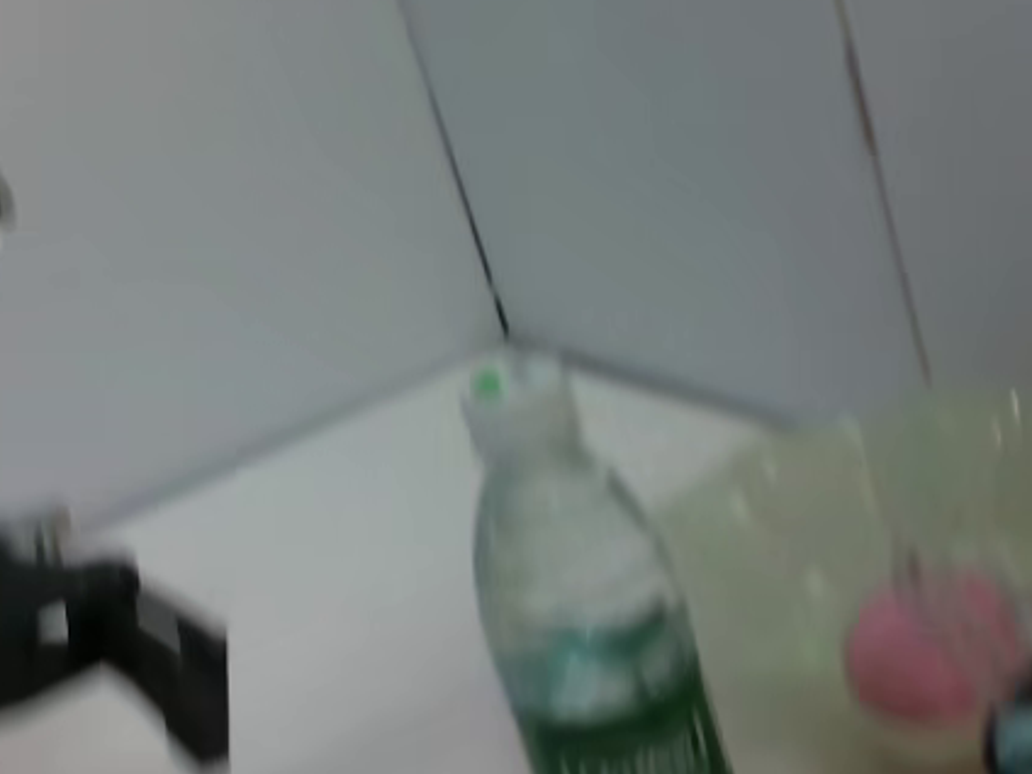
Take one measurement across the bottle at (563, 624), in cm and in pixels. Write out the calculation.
Actual size ≈ 5.5 cm
Edges: (491, 645), (678, 591)
Apparent size = √((678 − 491)² + (645 − 591)²) = 195 px
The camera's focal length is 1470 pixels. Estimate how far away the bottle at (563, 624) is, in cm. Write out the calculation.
Distance = focal length × actual size ÷ apparent size = 1470 × 5.5 ÷ 195 = 41.5 cm
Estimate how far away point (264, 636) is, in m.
0.703
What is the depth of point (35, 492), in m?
0.870
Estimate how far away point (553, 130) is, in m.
0.823
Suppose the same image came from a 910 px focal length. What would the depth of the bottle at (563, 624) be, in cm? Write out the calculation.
Distance = focal length × actual size ÷ apparent size = 910 × 5.5 ÷ 195 = 25.7 cm
